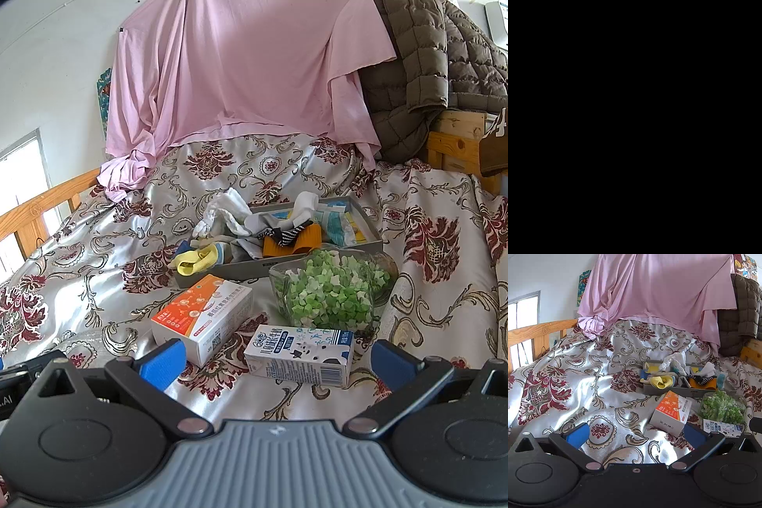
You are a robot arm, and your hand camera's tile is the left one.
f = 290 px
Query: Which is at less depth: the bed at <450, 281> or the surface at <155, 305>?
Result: bed at <450, 281>
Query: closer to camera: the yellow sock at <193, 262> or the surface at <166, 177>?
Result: yellow sock at <193, 262>
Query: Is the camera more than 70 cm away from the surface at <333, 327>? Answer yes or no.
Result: No.
